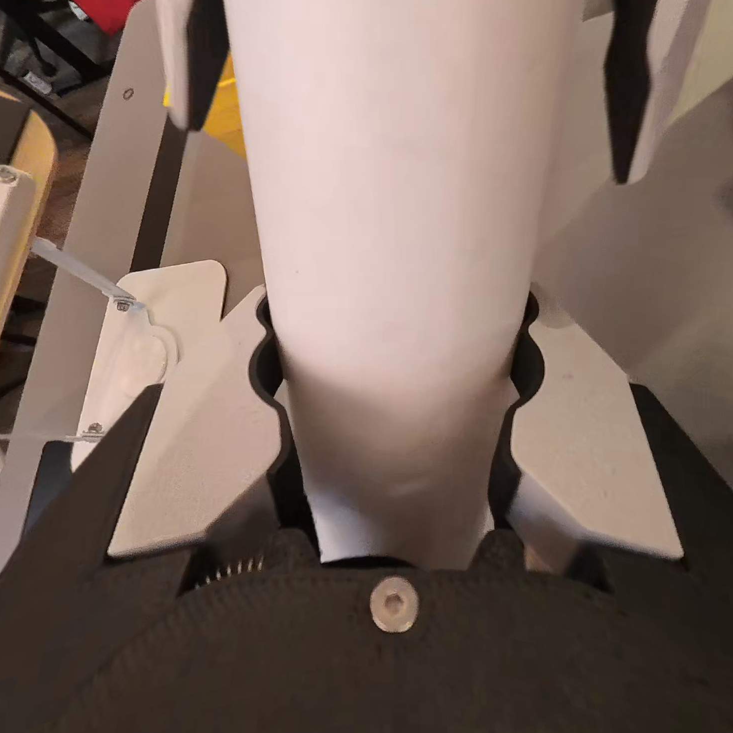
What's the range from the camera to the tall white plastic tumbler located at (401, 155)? Approximately 6.5cm
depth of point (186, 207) Approximately 47.2cm
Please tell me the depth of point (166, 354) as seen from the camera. Approximately 42.2cm
